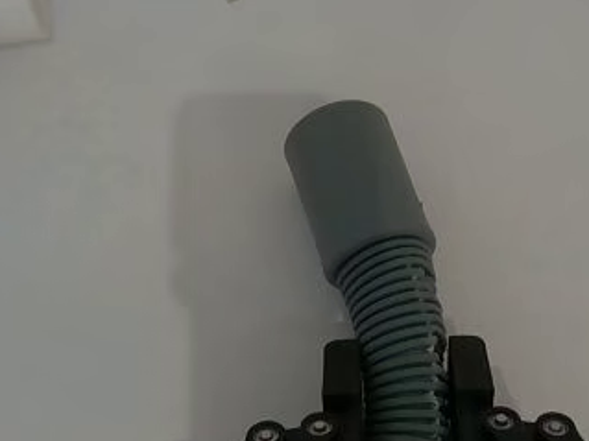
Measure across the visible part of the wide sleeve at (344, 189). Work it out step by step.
Physical span ≈ 2.6 cm
Edges: (301, 204), (406, 168)
Span in the image = √((406 - 301)² + (204 - 168)²) = 111 px
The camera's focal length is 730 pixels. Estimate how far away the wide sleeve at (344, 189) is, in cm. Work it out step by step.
Depth = focal length × physical span / span in the image = 730 × 2.6 / 111 = 17.1 cm
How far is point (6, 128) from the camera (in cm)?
18.6
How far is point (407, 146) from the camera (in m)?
0.181
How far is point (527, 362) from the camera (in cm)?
15.8
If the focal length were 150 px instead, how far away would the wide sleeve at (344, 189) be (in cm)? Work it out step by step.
Depth = focal length × physical span / span in the image = 150 × 2.6 / 111 = 3.5 cm
